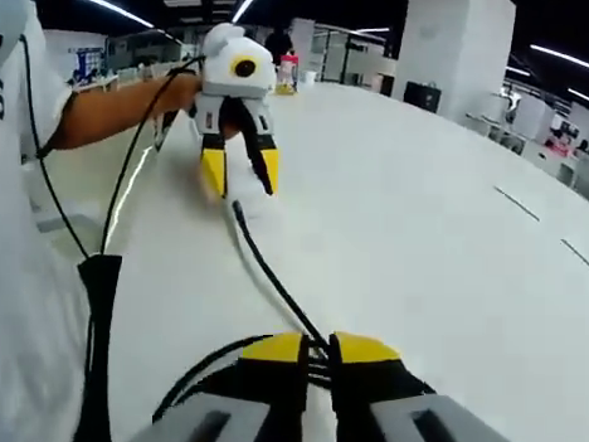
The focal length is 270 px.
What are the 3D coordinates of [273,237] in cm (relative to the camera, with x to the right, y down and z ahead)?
(-1.9, 1.5, 23.7)

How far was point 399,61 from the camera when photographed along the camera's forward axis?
295.0cm

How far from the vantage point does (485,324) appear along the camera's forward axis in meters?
0.161

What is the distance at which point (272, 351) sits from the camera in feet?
0.300

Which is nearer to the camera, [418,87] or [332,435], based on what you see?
[332,435]

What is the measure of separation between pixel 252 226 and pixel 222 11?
7.523 m

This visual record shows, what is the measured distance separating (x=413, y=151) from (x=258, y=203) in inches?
15.19

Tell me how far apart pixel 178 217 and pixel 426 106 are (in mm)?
3038

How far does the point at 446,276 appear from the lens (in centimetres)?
20.7

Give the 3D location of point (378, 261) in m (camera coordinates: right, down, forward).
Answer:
(0.072, 0.035, 0.220)

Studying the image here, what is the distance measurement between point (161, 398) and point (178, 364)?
0.082 feet

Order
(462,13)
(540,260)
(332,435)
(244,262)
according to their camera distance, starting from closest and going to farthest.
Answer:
(332,435) < (244,262) < (540,260) < (462,13)

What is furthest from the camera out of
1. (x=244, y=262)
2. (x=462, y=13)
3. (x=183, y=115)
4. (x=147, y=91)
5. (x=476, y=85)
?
(x=476, y=85)

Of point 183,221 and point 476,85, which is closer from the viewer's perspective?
point 183,221

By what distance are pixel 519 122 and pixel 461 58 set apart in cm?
101.0

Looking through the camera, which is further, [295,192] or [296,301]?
[295,192]

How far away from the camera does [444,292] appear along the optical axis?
191mm

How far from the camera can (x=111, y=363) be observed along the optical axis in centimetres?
11.9

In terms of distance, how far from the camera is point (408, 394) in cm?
6.2

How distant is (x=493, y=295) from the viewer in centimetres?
18.6

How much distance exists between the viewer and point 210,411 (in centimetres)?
5.7

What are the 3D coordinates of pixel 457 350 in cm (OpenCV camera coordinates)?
(11.2, 9.2, 14.4)

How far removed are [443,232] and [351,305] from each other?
0.160 metres
